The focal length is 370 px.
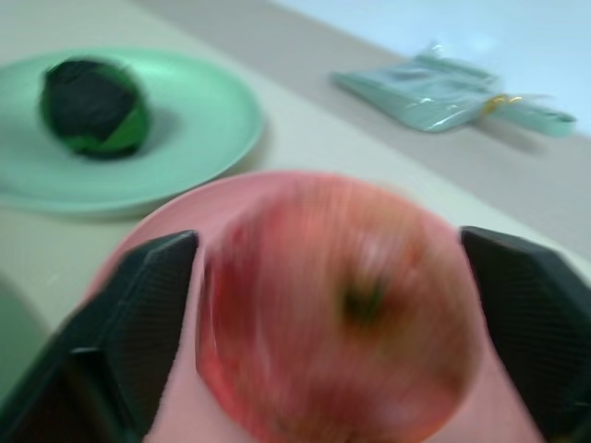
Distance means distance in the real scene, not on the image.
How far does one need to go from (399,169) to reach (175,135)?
16.8cm

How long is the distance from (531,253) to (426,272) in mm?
23

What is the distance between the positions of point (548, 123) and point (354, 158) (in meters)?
0.20

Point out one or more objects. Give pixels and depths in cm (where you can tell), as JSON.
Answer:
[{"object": "dark green-and-black ball", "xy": [92, 105], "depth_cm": 20.5}, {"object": "smooth pinkish-red toy apple", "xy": [332, 313]}, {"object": "mint green plate", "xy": [208, 120], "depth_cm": 27.7}]

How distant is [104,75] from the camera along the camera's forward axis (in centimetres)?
21.5

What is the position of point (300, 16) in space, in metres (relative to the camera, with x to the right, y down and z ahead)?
(0.014, -0.286, 0.506)

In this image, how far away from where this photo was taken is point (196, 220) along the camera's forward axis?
0.19m

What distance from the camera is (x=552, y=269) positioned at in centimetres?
6.9

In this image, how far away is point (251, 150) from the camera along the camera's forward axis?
0.856 ft

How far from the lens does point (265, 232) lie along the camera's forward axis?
0.303ft

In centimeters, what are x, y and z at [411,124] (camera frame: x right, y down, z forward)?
(11.0, -8.8, 33.2)

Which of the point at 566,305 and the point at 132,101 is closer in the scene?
the point at 566,305

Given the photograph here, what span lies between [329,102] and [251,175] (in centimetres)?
15.9

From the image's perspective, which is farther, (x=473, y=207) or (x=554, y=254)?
(x=473, y=207)

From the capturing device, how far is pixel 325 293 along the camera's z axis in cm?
8.5

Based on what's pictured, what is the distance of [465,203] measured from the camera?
0.26 meters

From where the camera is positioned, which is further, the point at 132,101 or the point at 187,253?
the point at 132,101

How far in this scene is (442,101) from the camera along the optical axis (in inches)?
12.89
